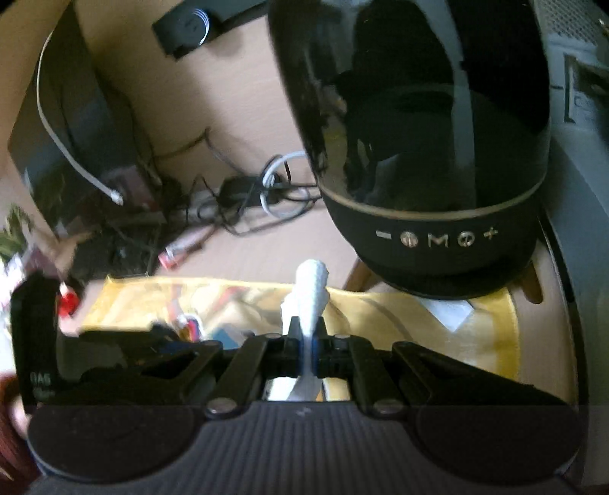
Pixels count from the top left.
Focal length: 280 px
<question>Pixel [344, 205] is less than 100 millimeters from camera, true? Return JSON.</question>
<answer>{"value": false}</answer>
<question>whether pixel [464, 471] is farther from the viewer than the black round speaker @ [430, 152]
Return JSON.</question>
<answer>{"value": false}</answer>
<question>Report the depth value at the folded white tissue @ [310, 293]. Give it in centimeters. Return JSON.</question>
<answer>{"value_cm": 12.8}</answer>
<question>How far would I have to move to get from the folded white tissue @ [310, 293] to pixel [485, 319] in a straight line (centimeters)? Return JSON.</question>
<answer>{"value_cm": 20.0}</answer>
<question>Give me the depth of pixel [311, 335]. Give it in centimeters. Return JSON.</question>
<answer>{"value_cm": 11.0}</answer>
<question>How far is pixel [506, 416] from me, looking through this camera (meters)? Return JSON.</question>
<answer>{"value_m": 0.043}</answer>
